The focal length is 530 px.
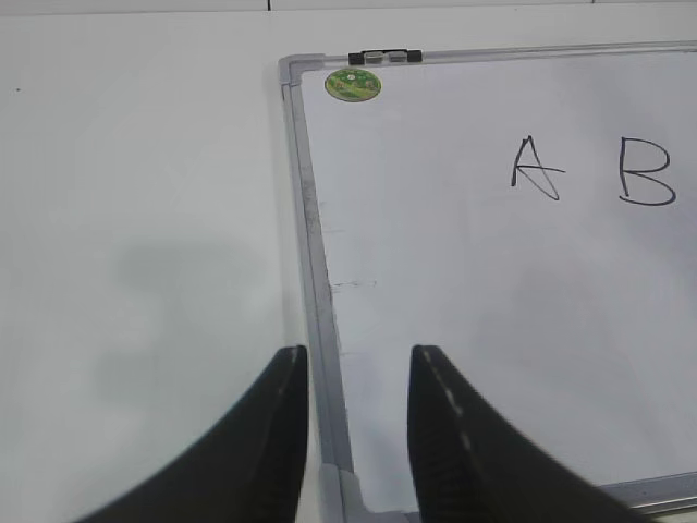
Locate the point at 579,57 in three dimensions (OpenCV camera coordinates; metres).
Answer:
(0.246, -0.198, 0.575)

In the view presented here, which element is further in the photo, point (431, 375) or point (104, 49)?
point (104, 49)

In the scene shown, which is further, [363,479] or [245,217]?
[245,217]

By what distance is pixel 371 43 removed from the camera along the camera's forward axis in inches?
22.91

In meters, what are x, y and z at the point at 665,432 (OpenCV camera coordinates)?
(0.185, 0.110, 0.315)

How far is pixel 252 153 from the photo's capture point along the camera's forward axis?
0.459m

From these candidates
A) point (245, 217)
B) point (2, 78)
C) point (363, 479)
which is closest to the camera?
point (363, 479)

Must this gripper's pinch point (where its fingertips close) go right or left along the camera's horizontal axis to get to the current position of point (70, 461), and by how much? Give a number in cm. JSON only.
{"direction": "left", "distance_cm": 15.2}

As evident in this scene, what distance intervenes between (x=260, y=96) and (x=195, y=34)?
0.133 metres

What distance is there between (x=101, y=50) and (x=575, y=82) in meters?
0.481

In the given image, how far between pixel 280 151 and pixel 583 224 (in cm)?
25.3

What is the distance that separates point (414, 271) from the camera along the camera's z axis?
38.1cm

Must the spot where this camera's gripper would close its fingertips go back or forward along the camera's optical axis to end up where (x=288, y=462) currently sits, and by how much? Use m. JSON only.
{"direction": "back", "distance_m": 0.027}

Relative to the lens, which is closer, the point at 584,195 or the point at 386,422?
the point at 386,422

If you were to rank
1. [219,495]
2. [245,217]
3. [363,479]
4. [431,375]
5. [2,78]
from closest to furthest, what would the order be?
[219,495], [431,375], [363,479], [245,217], [2,78]

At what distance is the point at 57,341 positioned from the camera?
337 mm

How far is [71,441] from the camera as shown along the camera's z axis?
0.298m

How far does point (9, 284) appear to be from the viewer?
362 mm

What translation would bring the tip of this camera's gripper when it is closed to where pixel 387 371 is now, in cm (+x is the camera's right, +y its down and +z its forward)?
(2.1, 4.7, 21.0)

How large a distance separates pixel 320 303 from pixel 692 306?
0.256 metres

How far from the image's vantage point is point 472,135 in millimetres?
484

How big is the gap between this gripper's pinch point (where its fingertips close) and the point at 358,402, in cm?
20.6

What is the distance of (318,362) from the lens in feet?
1.092

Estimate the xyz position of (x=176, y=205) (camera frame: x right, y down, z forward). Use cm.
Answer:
(-13.3, -2.9, 41.5)

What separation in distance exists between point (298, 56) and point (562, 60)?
0.910 ft

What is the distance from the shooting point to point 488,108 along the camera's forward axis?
51.1 cm

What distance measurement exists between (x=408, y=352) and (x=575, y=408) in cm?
10.3
